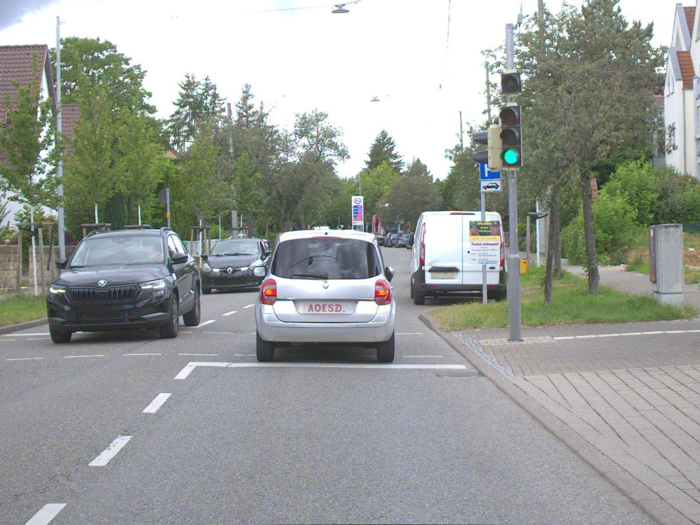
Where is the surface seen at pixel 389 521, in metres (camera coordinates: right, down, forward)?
(0.22, 1.43, 8.31)

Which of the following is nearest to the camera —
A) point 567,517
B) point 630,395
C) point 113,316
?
point 567,517

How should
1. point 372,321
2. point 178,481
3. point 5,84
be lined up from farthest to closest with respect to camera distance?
point 5,84, point 372,321, point 178,481

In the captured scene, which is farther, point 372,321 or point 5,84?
point 5,84

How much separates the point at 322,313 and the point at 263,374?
956 mm

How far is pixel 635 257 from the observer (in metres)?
52.8

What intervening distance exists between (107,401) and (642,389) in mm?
5104

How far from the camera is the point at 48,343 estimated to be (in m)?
22.7

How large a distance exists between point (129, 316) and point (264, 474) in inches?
467

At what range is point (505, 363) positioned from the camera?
18.0 meters

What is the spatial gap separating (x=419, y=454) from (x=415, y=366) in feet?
23.4

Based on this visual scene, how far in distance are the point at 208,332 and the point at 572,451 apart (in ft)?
44.4

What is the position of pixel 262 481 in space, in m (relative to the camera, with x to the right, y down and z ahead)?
(-0.56, 1.39, 9.59)

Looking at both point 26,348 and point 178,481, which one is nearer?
point 178,481

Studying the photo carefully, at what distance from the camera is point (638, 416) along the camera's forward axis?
497 inches

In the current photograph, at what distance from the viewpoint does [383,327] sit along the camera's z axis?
55.6 ft

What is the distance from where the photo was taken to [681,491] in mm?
8998

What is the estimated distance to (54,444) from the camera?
36.9 feet

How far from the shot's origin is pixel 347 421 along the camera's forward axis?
1260 centimetres

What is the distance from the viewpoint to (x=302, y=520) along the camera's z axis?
8330 mm

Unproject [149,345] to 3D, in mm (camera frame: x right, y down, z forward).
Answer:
(-2794, 1151, 20954)

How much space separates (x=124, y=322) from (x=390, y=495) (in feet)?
41.7

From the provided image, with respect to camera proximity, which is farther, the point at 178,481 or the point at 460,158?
the point at 460,158
